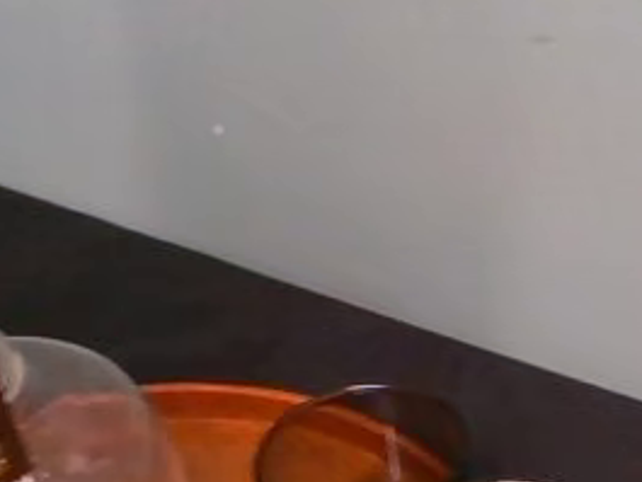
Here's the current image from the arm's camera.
**Question:** How far away does the point at (291, 446) sit from the point where this was shot? Reply in plain English.
**Answer:** Estimated at 30.8 centimeters.

**Question:** Which sits in front relative to the camera, the point at (255, 391) or the point at (105, 192)? Reply in plain English.
**Answer:** The point at (255, 391) is in front.

**Question:** Compute the depth of the point at (37, 362) in camera coordinates. Reply in plain English.
**Answer:** It's 32.6 centimeters away.

**Question:** checking depth order, the point at (226, 318) or the point at (500, 412) nearer the camera? Reply in plain English.
**Answer:** The point at (500, 412) is closest.

